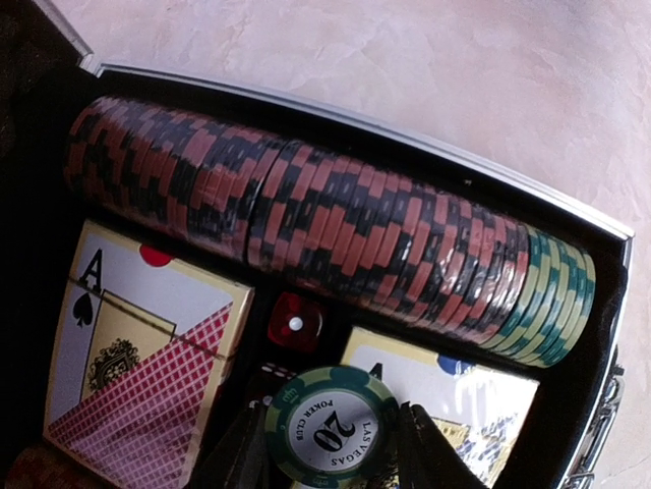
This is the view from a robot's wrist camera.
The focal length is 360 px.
Please report how much more distance separates the camera from point (x=521, y=53) than from point (x=366, y=395). Answer: roughly 1.6 inches
Estimate the camera's range to point (x=310, y=260). Answer: roughly 3.4 inches
From the camera, how far is point (x=290, y=128)? Answer: roughly 4.1 inches
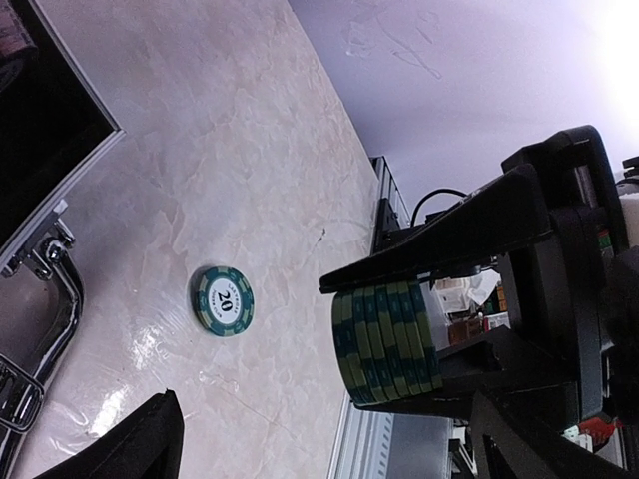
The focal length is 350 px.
Estimate the camera's range to point (x=360, y=149). Answer: roughly 20.4 inches
From the camera, how far is point (x=543, y=135)? Answer: roughly 20.7 inches
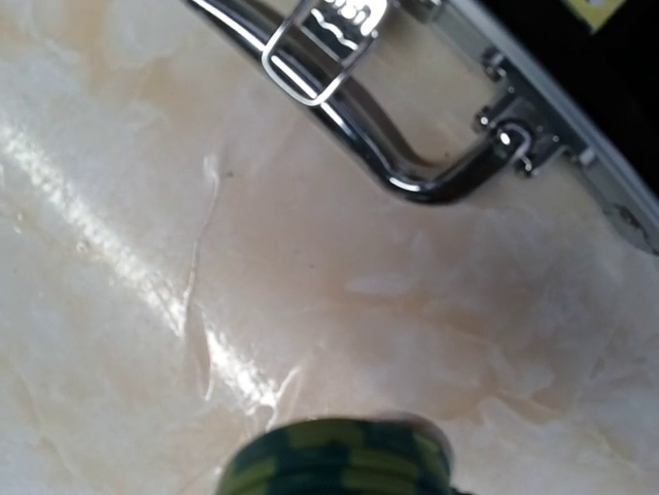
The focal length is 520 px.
Estimate the camera's range to point (x=269, y=127). Answer: roughly 5.5 inches
From the camera, how far is point (x=26, y=87)? Answer: roughly 5.4 inches
